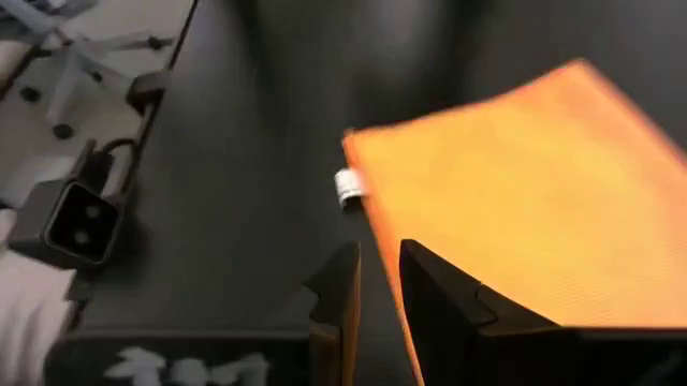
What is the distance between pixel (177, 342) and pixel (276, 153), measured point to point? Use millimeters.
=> 234 mm
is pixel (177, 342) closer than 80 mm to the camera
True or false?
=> true
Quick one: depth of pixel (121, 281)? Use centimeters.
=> 22.0 cm
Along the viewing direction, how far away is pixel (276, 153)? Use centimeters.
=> 26.2 cm
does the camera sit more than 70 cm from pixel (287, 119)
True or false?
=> false
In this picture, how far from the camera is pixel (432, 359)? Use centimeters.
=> 7.9 cm
